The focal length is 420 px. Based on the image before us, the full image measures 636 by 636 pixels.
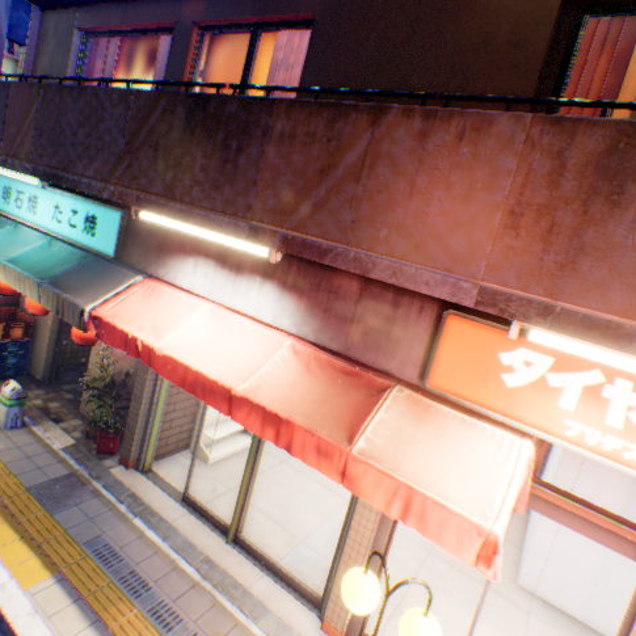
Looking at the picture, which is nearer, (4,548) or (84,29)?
(4,548)

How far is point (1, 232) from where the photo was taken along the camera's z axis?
759cm

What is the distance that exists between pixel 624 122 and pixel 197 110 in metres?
3.43

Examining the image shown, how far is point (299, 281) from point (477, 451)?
7.99 feet

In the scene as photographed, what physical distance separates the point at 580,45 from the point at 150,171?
4318mm

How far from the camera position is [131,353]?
16.6ft

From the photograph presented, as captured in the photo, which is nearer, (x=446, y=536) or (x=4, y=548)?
(x=446, y=536)

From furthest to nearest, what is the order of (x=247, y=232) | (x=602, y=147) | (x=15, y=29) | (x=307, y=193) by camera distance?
(x=15, y=29), (x=247, y=232), (x=307, y=193), (x=602, y=147)

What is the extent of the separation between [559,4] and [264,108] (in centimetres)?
273

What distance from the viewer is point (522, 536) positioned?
26.3ft

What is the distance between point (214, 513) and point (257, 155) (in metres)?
5.11

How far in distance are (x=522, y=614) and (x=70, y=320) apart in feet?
24.7

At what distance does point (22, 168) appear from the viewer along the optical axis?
5.72 metres

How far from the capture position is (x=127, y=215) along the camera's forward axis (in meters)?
6.22

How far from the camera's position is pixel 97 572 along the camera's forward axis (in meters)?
5.05

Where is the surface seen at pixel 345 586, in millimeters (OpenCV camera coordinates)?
(194, 1888, 3082)

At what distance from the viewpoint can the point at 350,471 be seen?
3.55m

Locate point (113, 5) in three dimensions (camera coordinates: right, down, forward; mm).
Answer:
(-3425, -5234, 6720)

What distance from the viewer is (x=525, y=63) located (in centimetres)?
365

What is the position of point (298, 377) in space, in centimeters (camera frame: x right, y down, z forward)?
(-20, 60, 438)

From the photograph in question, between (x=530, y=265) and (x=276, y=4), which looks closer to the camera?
(x=530, y=265)

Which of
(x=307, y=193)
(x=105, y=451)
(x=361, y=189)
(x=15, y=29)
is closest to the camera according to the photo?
(x=361, y=189)

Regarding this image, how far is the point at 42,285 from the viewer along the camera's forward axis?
6.03 metres
